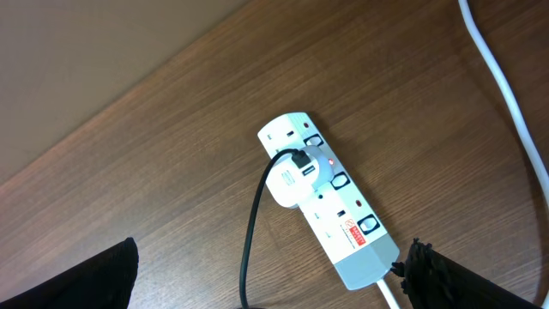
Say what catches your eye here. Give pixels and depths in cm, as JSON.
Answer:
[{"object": "white adapter", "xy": [292, 182], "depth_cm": 28.3}]

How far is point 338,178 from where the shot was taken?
12.04 inches

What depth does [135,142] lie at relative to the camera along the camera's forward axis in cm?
42.5

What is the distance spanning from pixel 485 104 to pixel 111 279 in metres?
0.376

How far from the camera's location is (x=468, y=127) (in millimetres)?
306

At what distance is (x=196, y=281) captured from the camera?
34.1 cm

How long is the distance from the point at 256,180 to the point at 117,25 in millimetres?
282

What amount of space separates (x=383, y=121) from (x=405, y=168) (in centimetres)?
6.2

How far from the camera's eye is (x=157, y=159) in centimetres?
40.6

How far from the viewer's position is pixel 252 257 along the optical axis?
0.331 m

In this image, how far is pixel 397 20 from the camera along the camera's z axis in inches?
14.35

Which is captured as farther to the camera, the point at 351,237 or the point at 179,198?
the point at 179,198

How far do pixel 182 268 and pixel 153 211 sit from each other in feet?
0.291

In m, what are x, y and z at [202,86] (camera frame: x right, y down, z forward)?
(-0.105, -0.102, 0.420)

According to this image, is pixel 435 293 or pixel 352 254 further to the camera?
pixel 352 254

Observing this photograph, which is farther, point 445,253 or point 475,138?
point 475,138

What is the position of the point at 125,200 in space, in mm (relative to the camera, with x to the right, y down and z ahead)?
(-212, 67, 401)

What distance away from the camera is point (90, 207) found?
1.361 feet
